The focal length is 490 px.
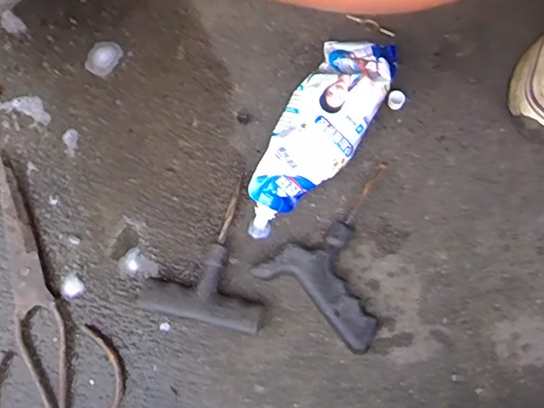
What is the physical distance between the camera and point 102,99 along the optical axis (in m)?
0.471

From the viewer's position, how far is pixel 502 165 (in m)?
0.428

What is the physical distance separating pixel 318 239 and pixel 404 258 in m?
0.075

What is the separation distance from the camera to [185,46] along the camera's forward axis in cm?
48.4

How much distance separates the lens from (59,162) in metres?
0.456

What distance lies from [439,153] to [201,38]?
25.8 cm

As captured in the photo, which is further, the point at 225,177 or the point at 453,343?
the point at 225,177

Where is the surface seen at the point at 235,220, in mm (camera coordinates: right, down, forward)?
(-31, 15, 429)

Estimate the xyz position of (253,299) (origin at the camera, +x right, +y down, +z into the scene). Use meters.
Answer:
(-0.015, 0.080, 0.409)

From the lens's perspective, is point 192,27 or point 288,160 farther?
point 192,27

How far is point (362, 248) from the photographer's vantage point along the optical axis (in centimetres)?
41.8

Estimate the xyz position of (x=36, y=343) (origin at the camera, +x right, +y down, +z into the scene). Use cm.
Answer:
(-19.4, 11.6, 41.6)

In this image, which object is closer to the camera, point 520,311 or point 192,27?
point 520,311

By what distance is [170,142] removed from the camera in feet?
1.491

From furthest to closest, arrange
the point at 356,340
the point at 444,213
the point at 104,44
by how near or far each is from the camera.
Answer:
the point at 104,44, the point at 444,213, the point at 356,340

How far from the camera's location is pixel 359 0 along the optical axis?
0.776 feet

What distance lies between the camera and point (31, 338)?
41.8 cm

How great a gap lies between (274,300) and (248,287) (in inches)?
0.97

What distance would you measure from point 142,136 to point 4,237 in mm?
146

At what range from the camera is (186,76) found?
18.50 inches

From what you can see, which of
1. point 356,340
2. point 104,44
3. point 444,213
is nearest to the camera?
point 356,340

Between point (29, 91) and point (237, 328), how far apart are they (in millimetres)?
303

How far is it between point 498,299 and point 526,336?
0.118 ft
